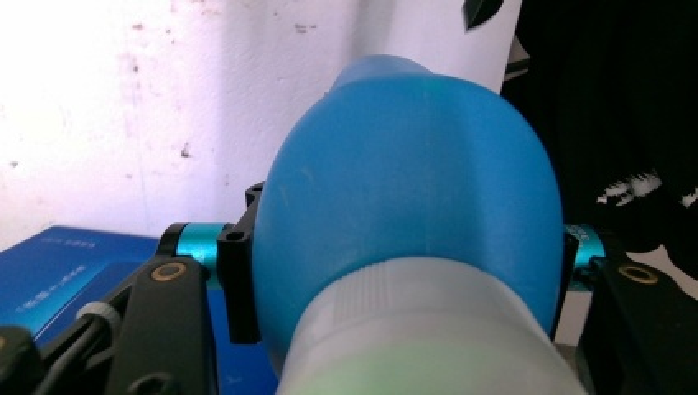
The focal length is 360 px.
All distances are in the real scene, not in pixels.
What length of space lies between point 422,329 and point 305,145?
0.160 ft

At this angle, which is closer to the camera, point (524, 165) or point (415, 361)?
point (415, 361)

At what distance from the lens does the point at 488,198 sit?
77 mm

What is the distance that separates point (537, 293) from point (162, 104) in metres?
0.308

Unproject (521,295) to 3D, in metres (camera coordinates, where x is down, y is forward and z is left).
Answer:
(0.021, 0.077, -0.037)

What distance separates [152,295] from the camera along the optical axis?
2.89 inches

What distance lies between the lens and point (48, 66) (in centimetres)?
28.5

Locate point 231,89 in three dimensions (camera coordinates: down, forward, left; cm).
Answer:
(-8.8, 29.0, 9.6)

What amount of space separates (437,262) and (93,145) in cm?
34.2

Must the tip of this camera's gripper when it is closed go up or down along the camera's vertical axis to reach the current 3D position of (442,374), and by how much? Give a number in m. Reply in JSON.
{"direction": "down", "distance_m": 0.017}

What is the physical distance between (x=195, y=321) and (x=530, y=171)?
0.259ft

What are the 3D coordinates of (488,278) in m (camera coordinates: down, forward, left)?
(0.016, 0.069, -0.027)

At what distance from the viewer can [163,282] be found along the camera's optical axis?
0.078m

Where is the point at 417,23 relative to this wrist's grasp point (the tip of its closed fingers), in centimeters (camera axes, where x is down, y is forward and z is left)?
(-14.1, 15.9, -4.3)

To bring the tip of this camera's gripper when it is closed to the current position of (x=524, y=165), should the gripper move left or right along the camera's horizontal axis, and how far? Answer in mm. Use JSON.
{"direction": "right", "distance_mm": 31}

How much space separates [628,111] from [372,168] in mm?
377

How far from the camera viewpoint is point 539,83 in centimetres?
38.8

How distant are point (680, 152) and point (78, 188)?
552 mm

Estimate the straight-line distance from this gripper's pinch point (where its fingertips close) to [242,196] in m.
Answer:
0.235

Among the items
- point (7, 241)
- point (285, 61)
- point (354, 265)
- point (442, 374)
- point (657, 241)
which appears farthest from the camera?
point (657, 241)

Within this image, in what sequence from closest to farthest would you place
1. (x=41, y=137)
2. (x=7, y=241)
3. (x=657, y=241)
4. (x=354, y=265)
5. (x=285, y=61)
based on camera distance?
(x=354, y=265)
(x=285, y=61)
(x=41, y=137)
(x=7, y=241)
(x=657, y=241)

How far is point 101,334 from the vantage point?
0.075 m

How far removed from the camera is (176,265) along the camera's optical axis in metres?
0.085

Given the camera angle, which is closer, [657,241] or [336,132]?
[336,132]

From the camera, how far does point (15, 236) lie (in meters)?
0.339

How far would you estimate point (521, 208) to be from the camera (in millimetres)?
80

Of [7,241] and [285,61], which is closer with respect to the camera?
[285,61]
